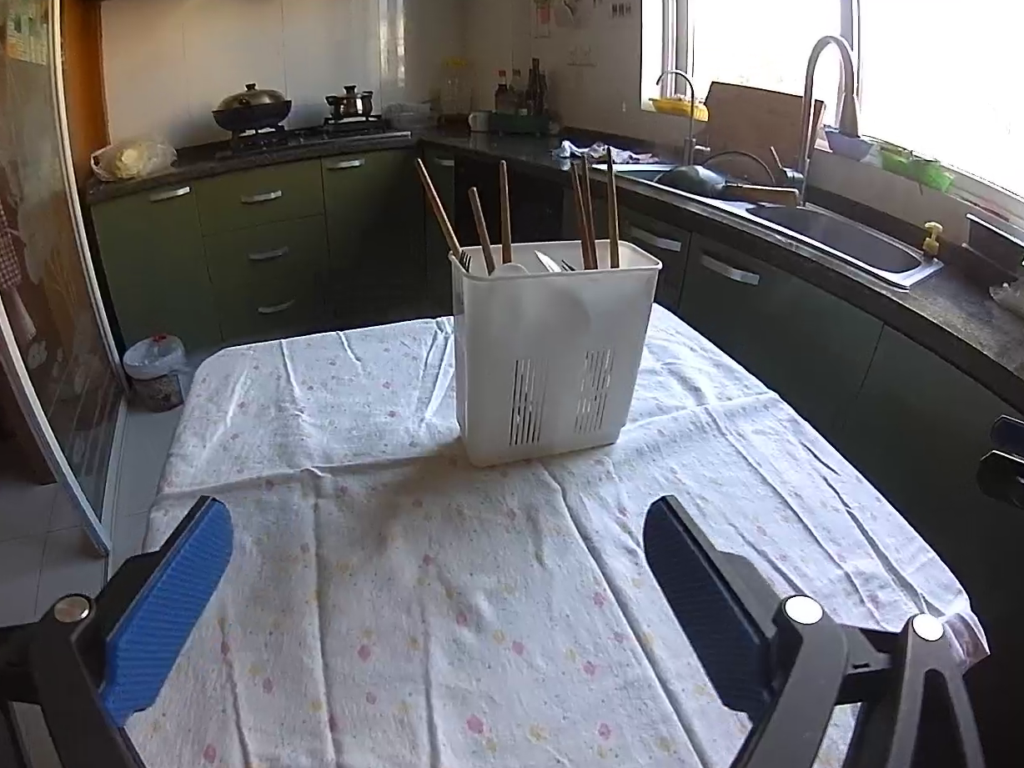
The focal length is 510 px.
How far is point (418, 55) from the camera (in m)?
2.171
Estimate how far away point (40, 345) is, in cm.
99.3
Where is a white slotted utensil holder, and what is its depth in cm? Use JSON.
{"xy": [549, 348], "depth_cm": 34.3}
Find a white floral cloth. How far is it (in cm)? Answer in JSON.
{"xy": [439, 679], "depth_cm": 24.1}
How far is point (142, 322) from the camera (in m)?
1.729
